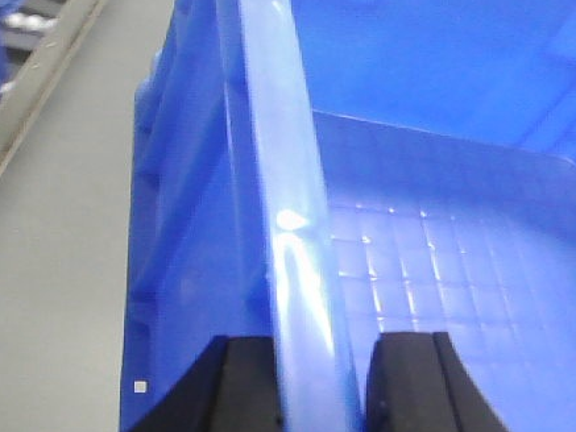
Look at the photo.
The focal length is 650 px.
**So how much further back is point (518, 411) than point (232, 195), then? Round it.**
About 18 centimeters

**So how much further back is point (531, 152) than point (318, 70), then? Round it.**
About 8 centimeters

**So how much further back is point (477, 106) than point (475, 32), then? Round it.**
About 5 centimeters

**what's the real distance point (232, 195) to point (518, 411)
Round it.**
About 24 centimeters

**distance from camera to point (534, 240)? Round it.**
About 39 centimeters

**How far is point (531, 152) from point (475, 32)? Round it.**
About 13 centimeters

